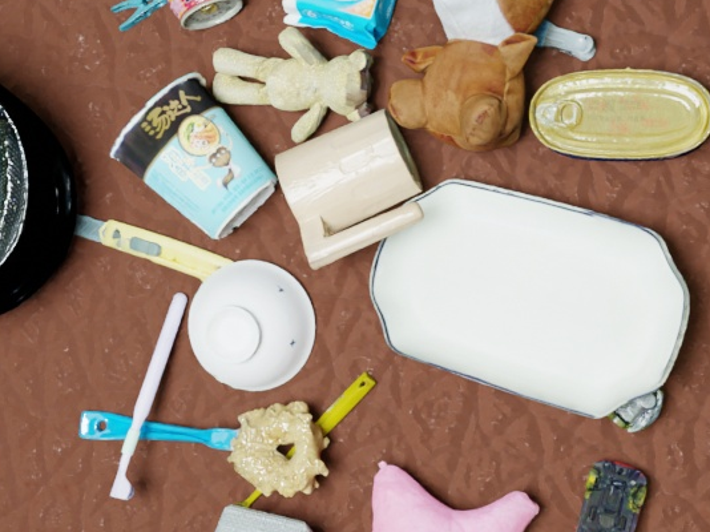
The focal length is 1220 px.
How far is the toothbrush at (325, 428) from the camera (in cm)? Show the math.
Opposite edges: (372, 376), (242, 506)
Physical span across the line of sight ~ 16.3 cm
Span in pixels = sqrt((372 - 242)**2 + (506 - 376)**2) = 184 px
Distance from the camera = focal length * physical span / span in pixels = 1220 * 16.3 / 184 = 108.1 cm
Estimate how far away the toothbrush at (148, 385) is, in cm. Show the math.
Opposite edges: (177, 292), (119, 499)
Physical span across the line of sight ~ 19.3 cm
Span in pixels = sqrt((177 - 119)**2 + (499 - 292)**2) = 215 px
Distance from the camera = focal length * physical span / span in pixels = 1220 * 19.3 / 215 = 109.5 cm
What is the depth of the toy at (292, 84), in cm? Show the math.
Opposite edges: (212, 59), (369, 108)
Physical span across the line of sight ~ 14.6 cm
Span in pixels = sqrt((369 - 212)**2 + (108 - 59)**2) = 164 px
Distance from the camera = focal length * physical span / span in pixels = 1220 * 14.6 / 164 = 108.6 cm
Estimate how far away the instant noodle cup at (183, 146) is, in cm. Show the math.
Opposite edges: (145, 103), (255, 211)
Physical span across the line of sight ~ 13.7 cm
Span in pixels = sqrt((255 - 145)**2 + (211 - 103)**2) = 154 px
Distance from the camera = focal length * physical span / span in pixels = 1220 * 13.7 / 154 = 108.5 cm
